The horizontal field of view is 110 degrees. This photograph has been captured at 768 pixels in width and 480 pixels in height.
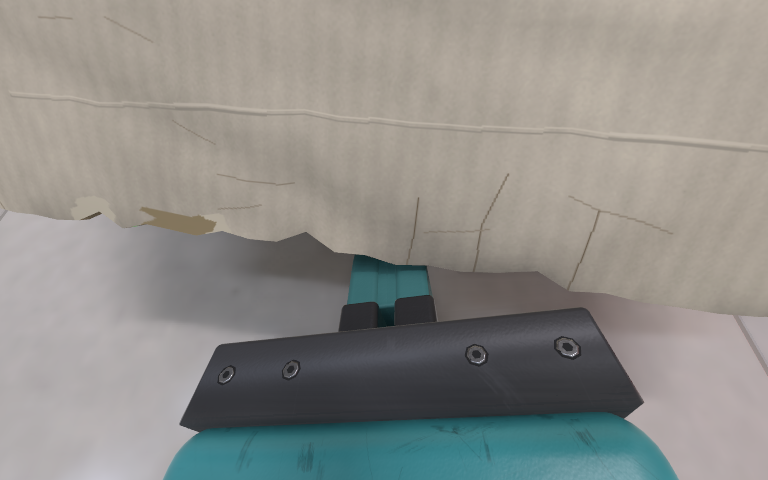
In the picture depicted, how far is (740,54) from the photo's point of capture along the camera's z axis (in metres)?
0.06

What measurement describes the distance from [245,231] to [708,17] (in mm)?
130

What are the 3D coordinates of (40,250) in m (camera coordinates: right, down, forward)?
(-0.244, 0.007, 0.193)

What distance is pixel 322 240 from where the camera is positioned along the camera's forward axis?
8.6cm

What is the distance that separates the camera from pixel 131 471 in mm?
135

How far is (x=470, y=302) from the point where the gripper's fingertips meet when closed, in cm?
7.2

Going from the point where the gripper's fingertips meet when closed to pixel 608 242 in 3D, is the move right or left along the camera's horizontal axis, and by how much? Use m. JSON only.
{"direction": "right", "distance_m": 0.054}

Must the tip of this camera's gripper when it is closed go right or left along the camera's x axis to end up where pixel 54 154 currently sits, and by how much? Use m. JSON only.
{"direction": "left", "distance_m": 0.117}

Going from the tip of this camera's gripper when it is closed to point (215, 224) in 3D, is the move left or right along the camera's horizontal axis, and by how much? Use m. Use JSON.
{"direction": "left", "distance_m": 0.061}

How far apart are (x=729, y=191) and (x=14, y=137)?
0.21 metres

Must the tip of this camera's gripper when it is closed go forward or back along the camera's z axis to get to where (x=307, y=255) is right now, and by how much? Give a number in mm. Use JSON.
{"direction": "forward", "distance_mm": 54}

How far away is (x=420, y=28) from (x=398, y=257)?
63mm

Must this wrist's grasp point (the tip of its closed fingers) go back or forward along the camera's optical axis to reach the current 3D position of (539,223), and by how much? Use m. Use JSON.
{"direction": "back", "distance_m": 0.057}

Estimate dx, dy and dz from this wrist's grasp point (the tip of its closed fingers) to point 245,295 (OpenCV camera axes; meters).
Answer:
(-0.095, 0.038, 0.042)

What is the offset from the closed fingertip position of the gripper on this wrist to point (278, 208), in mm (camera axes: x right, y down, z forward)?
(-40, -8, -45)

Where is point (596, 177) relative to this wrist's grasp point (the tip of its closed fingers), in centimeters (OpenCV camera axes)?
(4.9, -1.4, -6.1)

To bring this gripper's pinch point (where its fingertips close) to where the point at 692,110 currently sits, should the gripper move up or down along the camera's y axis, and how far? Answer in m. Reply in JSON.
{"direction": "up", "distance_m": 0.029}

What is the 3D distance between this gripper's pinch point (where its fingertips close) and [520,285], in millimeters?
94

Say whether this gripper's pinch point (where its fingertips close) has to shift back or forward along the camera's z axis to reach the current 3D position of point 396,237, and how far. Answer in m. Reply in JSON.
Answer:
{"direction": "back", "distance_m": 0.048}

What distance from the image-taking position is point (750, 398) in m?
0.14
